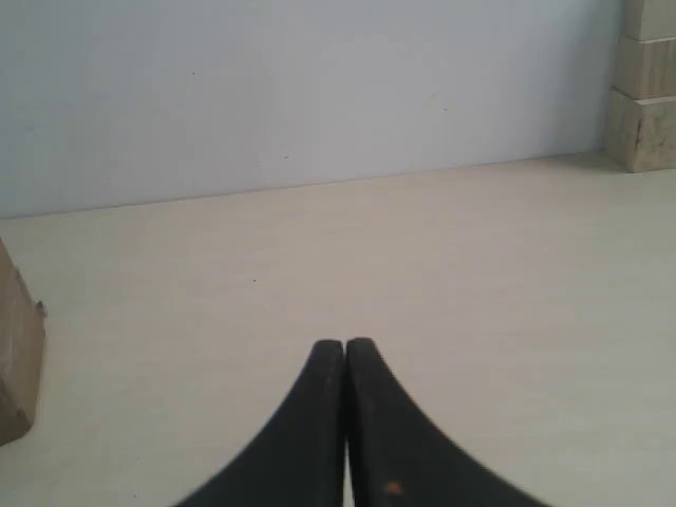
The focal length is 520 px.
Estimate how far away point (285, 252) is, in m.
0.55
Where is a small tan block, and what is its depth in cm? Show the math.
Pixel: (641, 126)
Edge pixels: (641, 100), (641, 170)
Size in pixels = 170 - 100 = 70 px
Physical size ≈ 8.2 cm
Distance from the camera = focal length · physical size / size in pixels = 520 · 8.2 / 70 = 60.9 cm
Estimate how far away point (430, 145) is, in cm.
65.5
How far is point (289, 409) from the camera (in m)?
0.09
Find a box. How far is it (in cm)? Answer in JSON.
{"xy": [22, 326], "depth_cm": 41.5}
